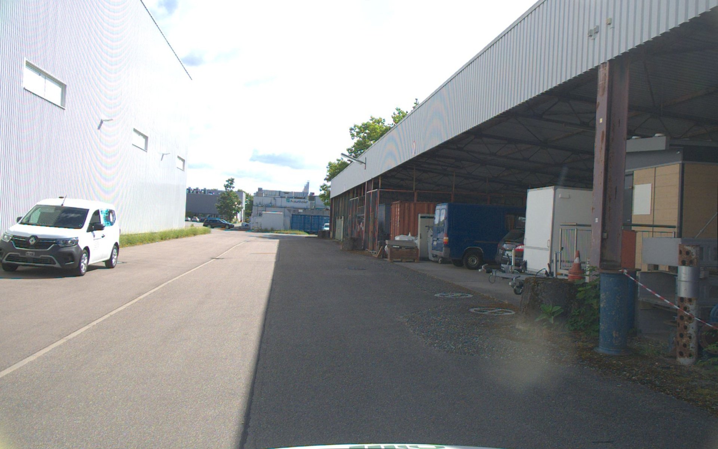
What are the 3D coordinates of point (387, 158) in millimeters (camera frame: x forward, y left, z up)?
(28210, -1037, 2788)

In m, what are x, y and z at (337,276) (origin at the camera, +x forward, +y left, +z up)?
(17.67, 0.80, -1.54)

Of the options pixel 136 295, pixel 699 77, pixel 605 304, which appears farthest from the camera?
pixel 699 77

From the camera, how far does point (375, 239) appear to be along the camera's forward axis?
3173 cm

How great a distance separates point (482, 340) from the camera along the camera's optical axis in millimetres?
8152

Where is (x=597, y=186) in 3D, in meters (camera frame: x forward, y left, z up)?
(9.21, -3.55, 0.50)

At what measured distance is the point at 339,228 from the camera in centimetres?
5386

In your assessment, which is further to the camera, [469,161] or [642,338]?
[469,161]

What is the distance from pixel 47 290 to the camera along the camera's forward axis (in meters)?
12.1

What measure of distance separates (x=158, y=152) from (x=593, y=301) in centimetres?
4239

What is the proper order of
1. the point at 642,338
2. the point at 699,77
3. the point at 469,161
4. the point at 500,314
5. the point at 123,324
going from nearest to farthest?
the point at 642,338 → the point at 123,324 → the point at 500,314 → the point at 699,77 → the point at 469,161

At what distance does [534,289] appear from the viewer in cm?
884

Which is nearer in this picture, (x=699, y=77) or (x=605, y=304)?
(x=605, y=304)

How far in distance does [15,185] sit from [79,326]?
15.6m

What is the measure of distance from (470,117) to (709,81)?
5.82 meters

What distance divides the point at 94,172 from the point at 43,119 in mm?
6874

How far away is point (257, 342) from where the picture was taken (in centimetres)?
768

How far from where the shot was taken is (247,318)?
956cm

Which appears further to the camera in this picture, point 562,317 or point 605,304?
point 562,317

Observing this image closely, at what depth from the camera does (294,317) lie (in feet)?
32.2

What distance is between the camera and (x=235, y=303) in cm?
1140

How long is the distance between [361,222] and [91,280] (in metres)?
26.0

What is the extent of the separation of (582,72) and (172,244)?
92.3 feet
